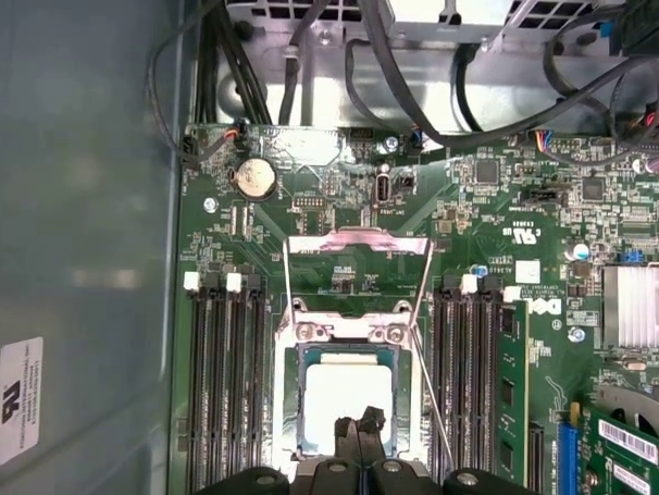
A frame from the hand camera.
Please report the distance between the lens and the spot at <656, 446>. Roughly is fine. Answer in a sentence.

The photo places the spot at <656, 446> at a depth of 0.16 metres.

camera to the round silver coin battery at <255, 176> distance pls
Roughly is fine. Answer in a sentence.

The depth at the round silver coin battery at <255, 176> is 0.22 metres.

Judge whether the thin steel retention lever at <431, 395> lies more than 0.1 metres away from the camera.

Yes

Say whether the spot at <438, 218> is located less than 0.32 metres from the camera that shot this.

Yes

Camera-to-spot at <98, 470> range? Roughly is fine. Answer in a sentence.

Relative to the camera, the spot at <98, 470> sits at a depth of 0.16 metres.

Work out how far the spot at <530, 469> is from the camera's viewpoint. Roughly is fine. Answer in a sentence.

The depth at the spot at <530, 469> is 0.22 metres.

